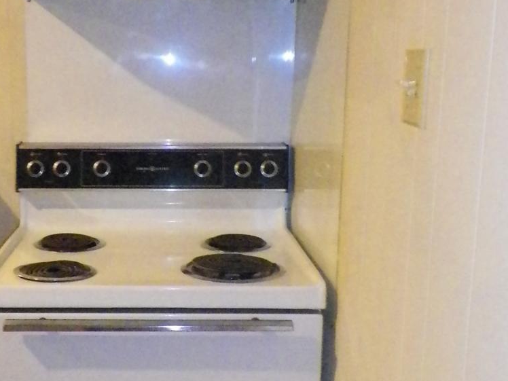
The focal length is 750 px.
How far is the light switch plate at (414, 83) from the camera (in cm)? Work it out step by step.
Opposite edges: (416, 48), (411, 127)
Real size ≈ 11.7 cm
Size in pixels = √((416 − 411)² + (127 − 48)²) = 79 px
Distance = focal length × real size ÷ size in pixels = 750 × 11.7 ÷ 79 = 111.1 cm
